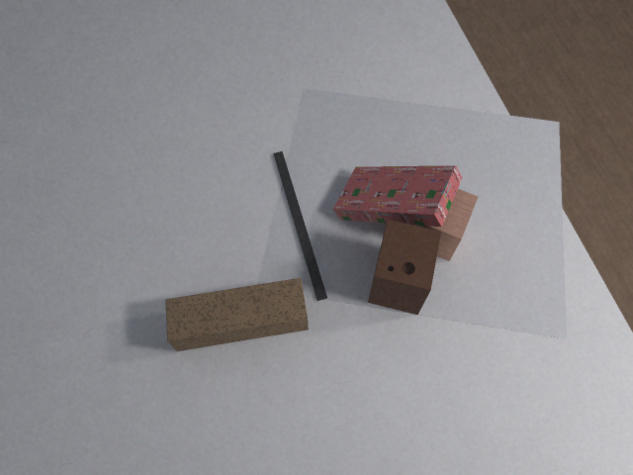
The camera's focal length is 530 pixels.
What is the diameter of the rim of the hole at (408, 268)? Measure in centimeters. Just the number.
1.4
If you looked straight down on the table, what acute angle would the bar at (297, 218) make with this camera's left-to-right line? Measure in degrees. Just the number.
74
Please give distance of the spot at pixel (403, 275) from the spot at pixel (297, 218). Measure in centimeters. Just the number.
17.4
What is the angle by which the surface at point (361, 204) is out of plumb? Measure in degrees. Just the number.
57
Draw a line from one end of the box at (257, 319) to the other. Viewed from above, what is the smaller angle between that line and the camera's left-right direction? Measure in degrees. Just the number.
10
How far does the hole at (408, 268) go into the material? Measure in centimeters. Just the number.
0.8
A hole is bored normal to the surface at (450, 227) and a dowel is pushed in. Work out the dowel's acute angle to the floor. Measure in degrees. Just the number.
90
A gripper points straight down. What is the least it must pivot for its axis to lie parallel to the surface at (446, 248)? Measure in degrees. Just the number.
0
